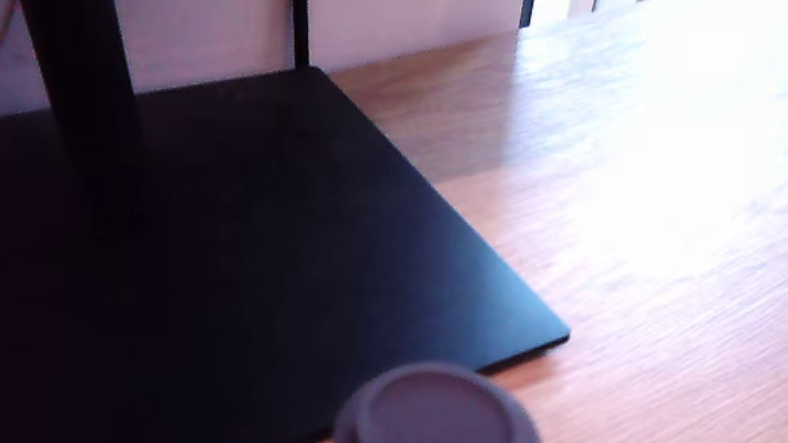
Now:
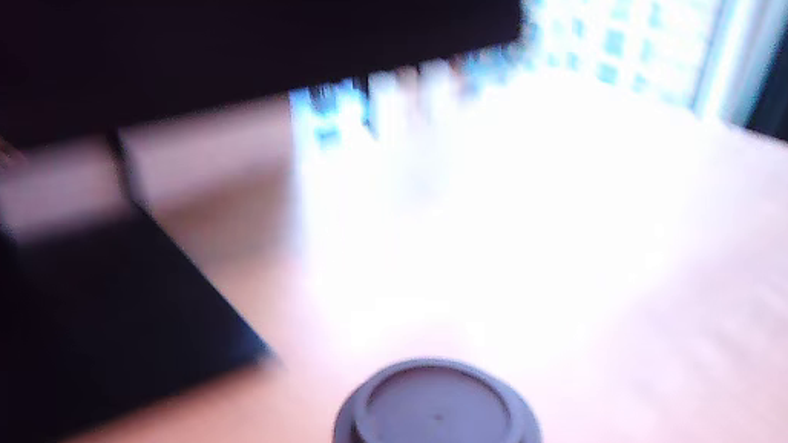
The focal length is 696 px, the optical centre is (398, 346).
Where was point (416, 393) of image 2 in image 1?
moved
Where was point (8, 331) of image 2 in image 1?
[132, 239]
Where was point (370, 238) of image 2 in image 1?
[659, 154]
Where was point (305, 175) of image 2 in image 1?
[537, 58]
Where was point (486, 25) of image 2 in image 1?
out of view
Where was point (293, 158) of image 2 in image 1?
[514, 35]
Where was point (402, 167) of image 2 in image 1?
[674, 61]
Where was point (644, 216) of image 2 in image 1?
out of view
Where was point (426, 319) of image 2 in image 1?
out of view
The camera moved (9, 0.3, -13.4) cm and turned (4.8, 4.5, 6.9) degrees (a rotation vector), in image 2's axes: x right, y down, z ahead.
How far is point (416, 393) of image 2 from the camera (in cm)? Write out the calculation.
Match in image 1: it moved, so can't triangulate
Estimated depth ≈ 10.5 cm
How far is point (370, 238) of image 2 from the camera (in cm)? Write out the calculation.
Match in image 1: (659, 154)
Lens distortion: small
With the camera's turn undone = (659, 154) rotated by (-4.8, -4.5, -6.9) degrees = (574, 194)
Disparity in x = 574 − 370 = 204 px
Pixels from centre = 574 − 398 = 176 px
Depth = (focal length × move right − pixels from centre × move ahead) / disparity = (696 × 9 − 176 × (-13.4)) / 204 = (6264 − (-2358.4)) / 204 = 8622.4 / 204 = 42.3 cm
